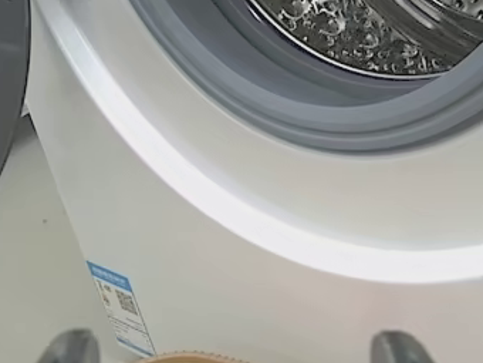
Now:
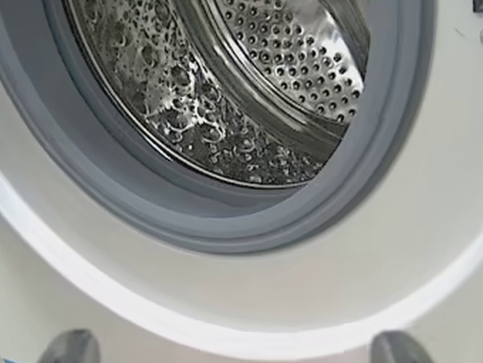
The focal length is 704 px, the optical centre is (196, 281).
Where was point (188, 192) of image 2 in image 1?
[301, 80]
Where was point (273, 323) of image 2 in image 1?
[391, 239]
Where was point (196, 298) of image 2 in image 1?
[302, 204]
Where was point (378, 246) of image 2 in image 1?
out of view
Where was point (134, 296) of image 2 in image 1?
[230, 199]
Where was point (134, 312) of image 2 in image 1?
[229, 217]
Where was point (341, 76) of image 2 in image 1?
out of view
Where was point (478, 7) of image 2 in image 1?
out of view
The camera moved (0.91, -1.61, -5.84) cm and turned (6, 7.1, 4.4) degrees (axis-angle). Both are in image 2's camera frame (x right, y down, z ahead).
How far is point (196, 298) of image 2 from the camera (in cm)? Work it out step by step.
In image 1: (302, 204)
Lens distortion: small
Corrected for the turn = (302, 204) rotated by (-6, -7.1, -4.4) degrees = (210, 274)
Disparity in y = 274 − 298 = -24 px
Pixels from centre = 274 − 281 = -7 px
Depth = (focal length × move down − pixels from centre × move ahead) ÷ disparity = (704 × (-1.61) − (-7) × (-5.84)) ÷ (-24) = (-1133.44 − 40.88) ÷ (-24) = -1174.32 ÷ (-24) = 48.9 cm
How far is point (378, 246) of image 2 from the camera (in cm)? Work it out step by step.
In image 1: out of view, so can't triangulate
Depth ≈ 38.4 cm
